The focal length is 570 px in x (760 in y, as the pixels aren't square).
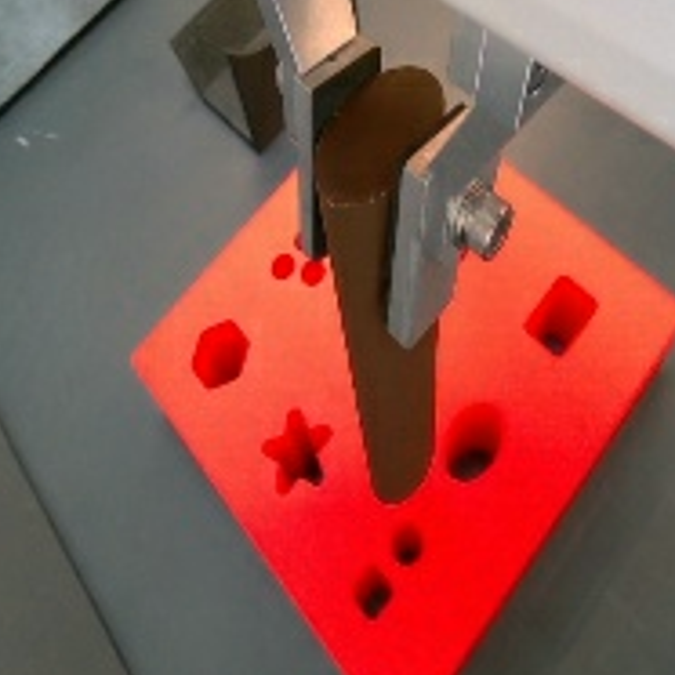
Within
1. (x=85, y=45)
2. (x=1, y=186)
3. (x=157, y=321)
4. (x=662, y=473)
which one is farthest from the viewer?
(x=85, y=45)

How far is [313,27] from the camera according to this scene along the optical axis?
12.6 centimetres

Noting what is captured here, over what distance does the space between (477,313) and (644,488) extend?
121 millimetres

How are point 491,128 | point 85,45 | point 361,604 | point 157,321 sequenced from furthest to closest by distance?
point 85,45
point 157,321
point 361,604
point 491,128

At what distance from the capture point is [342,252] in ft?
0.434

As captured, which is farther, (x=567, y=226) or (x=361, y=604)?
(x=567, y=226)

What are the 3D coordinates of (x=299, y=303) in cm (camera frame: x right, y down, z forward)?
(-2.3, -1.5, 34.4)

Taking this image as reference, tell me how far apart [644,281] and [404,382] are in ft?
0.667

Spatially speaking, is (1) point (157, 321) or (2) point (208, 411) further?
(1) point (157, 321)

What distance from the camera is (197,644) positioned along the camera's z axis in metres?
0.326

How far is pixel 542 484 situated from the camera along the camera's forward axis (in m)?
0.280

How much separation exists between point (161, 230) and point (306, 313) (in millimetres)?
170

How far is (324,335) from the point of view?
13.10 inches

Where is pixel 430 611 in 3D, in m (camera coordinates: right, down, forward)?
(0.044, 0.098, 0.266)

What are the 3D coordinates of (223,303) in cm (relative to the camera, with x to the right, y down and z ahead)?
(-7.1, -1.6, 35.3)

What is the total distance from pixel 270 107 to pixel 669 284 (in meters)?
0.298

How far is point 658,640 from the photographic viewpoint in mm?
289

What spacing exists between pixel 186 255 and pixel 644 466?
1.079 ft

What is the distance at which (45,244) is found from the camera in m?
0.464

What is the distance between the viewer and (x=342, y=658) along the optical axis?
264 millimetres

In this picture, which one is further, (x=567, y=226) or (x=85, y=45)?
(x=85, y=45)

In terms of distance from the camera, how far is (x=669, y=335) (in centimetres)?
29.9

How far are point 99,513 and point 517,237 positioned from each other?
0.294 m
